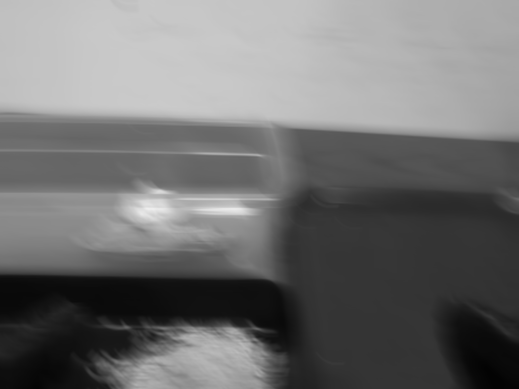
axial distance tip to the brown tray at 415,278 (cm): 20
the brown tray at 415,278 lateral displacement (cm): right: 13
